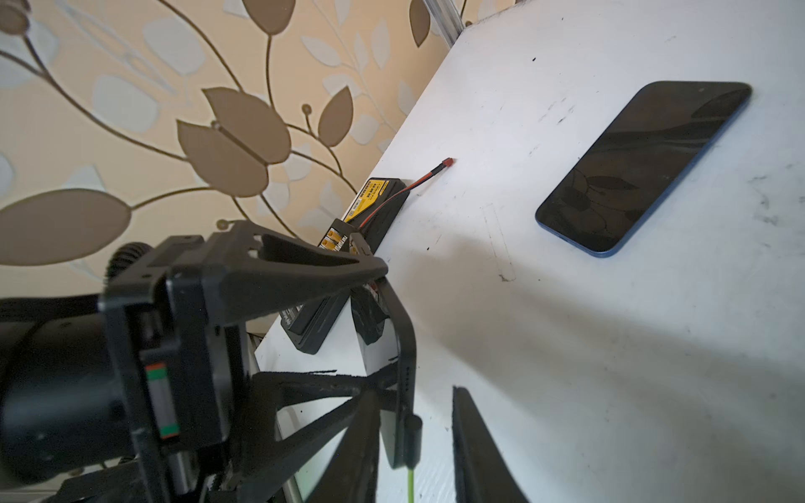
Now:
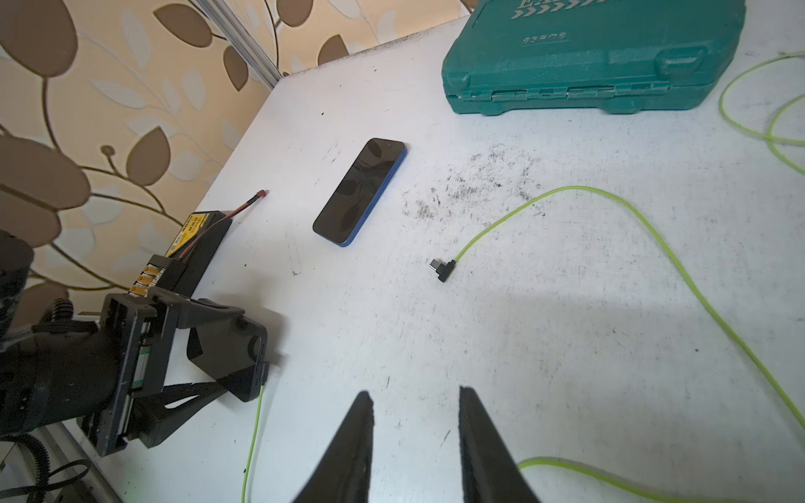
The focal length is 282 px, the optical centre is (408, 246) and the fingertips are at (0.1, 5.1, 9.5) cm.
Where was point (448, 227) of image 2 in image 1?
out of view
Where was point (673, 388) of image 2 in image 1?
out of view
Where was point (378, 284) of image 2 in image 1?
[701, 346]
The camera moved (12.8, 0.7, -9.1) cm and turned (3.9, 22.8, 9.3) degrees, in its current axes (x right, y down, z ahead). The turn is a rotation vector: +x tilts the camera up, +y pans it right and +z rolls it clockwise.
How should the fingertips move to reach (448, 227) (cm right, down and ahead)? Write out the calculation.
In image 1: out of view, so can't triangulate
Depth by eye: about 28.8 cm
Right of the camera: about 4.0 cm
Down from the camera: about -1.8 cm
Offset = (right, down, depth) - fingertips = (4.0, -1.8, 28.8) - (0.1, 5.1, 9.5) = (3.9, -6.9, 19.3) cm
Between the fingers? no
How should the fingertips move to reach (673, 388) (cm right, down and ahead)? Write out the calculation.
In image 1: out of view, so can't triangulate
Depth by eye: about 16.7 cm
Right of the camera: about 15.7 cm
Down from the camera: about 7.9 cm
Offset = (right, down, depth) - fingertips = (15.7, 7.9, 16.7) - (0.1, 5.1, 9.5) = (15.6, 2.8, 7.2) cm
Between the fingers? no
